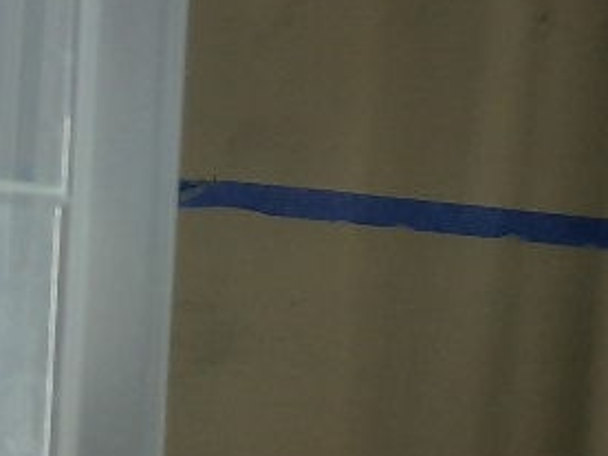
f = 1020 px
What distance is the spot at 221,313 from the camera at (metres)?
0.333 metres
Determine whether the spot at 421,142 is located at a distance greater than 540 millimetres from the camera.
No
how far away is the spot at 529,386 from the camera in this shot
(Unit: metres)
0.339 metres
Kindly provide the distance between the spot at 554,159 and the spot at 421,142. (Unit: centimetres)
4.2 centimetres
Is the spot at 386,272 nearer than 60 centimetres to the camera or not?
Yes
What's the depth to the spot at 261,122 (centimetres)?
32.3 centimetres
